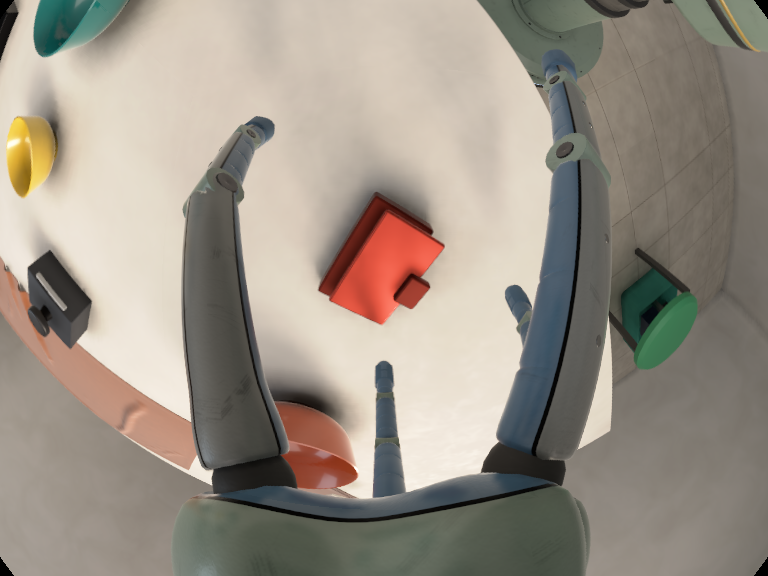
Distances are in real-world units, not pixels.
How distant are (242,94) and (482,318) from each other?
11.08 inches

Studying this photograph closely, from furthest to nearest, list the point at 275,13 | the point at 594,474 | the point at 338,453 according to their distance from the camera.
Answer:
the point at 594,474 > the point at 338,453 > the point at 275,13

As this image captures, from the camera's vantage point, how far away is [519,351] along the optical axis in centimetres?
29.5

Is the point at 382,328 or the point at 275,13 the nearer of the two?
the point at 275,13

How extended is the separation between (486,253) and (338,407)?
0.26 meters

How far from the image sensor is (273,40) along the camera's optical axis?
0.13 m

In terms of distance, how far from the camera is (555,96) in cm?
6.6

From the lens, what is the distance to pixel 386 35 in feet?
0.44

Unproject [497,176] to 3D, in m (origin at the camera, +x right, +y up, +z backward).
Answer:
(0.085, 0.084, -0.189)

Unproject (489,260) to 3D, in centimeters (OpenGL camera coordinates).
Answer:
(9.0, 2.3, -22.9)

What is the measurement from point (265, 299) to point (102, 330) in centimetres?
31.1

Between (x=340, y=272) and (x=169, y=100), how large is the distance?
0.20 m

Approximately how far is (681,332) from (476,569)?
1592 mm

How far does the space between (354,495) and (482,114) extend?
792 mm

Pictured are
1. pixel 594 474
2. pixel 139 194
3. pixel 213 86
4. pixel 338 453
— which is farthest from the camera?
pixel 594 474

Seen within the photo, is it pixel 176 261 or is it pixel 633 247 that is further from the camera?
pixel 633 247

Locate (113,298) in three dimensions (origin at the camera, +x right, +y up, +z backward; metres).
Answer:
(-0.335, -0.013, -0.236)

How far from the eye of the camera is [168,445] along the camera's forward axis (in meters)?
0.47

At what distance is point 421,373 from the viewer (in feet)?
1.00

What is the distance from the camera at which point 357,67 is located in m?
0.14

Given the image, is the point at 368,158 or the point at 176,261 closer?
the point at 368,158

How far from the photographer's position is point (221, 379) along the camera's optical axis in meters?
0.04

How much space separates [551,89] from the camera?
70 mm
